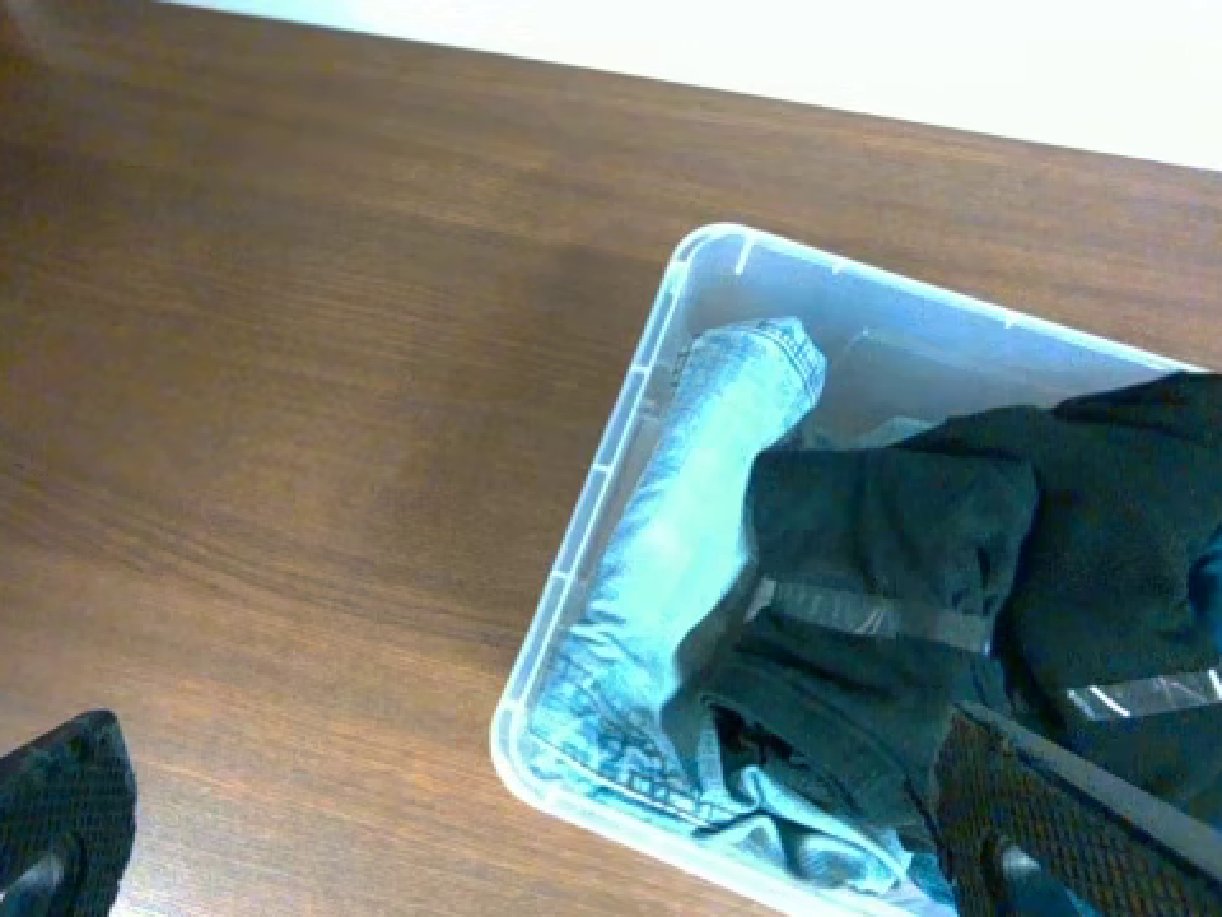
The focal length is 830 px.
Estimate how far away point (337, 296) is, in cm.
54.8
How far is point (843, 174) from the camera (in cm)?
55.8
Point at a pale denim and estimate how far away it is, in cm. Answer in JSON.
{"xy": [625, 737], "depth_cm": 33.7}
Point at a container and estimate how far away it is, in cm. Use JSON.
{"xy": [935, 355], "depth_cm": 41.1}
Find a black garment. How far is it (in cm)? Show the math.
Position in the image: (889, 526)
Edge pixels: (824, 806), (903, 453)
Size in pixels = sqrt((903 - 824)**2 + (806 - 453)**2) = 362 px
Real size ~ 14.9 cm
Distance = focal length * real size / size in pixels = 830 * 14.9 / 362 = 34.2 cm
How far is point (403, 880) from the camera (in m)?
0.44
